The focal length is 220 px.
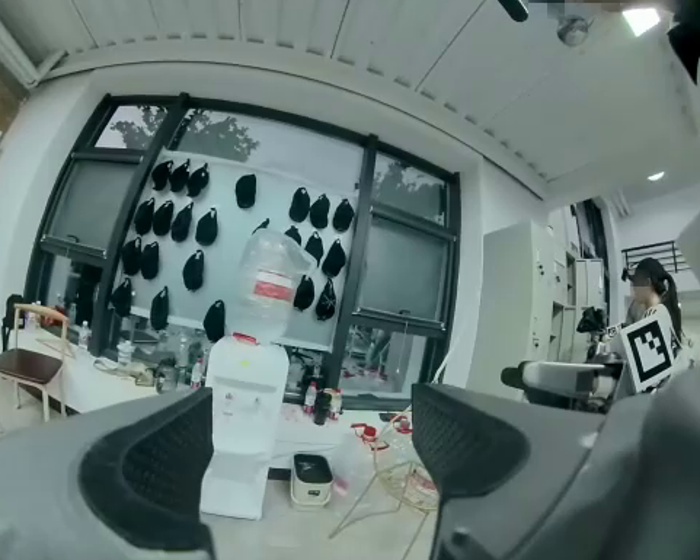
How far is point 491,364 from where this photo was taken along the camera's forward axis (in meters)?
1.33

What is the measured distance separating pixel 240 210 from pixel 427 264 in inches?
59.29

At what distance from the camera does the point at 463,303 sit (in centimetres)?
170.5

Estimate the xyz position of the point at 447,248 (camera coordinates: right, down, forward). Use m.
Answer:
(0.859, -0.279, 1.881)

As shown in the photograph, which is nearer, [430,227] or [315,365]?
[315,365]

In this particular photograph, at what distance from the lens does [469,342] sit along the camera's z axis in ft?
5.11

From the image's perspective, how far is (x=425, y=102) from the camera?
1531 mm

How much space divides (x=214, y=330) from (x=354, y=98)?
194.0cm

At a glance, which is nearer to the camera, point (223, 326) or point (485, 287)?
point (223, 326)

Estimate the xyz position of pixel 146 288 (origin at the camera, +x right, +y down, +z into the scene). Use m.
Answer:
(-1.372, 0.056, 1.108)

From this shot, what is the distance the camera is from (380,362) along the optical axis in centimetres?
173.0

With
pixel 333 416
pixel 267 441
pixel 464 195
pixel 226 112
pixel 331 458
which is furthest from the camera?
pixel 464 195

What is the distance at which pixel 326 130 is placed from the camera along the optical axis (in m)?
1.63

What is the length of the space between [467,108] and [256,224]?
2.01m

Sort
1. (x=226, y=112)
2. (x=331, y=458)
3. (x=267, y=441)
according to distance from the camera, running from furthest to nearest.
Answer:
(x=226, y=112) > (x=331, y=458) > (x=267, y=441)

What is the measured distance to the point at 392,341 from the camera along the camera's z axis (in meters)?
1.78

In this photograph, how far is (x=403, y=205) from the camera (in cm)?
183.5

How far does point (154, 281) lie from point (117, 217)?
549 mm

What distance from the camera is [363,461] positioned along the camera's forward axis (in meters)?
0.84

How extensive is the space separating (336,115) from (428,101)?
0.80 metres

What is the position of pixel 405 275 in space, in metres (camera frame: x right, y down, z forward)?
(0.435, -0.035, 1.721)

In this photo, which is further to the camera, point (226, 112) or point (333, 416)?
point (226, 112)

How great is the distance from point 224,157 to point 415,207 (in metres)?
1.62
